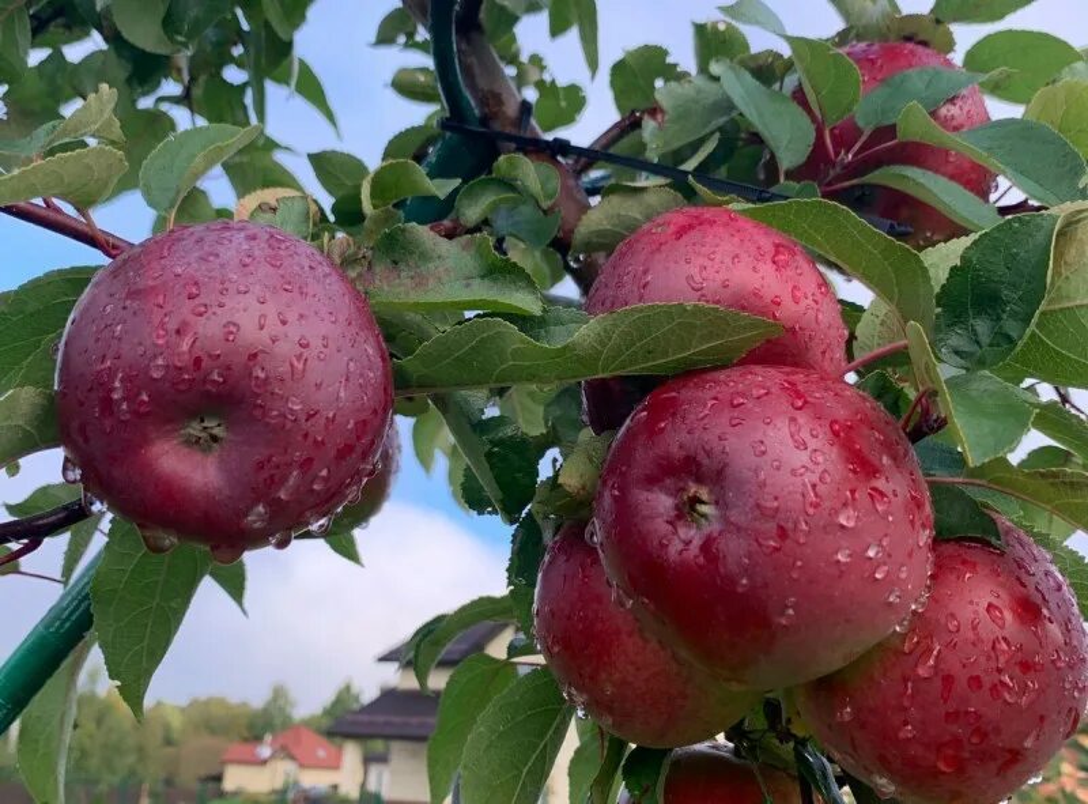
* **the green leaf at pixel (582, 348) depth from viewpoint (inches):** 14.5
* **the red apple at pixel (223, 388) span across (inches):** 2.8
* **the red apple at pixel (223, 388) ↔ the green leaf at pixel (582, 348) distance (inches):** 3.1
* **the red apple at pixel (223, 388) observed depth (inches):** 14.0
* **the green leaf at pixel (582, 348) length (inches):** 3.4
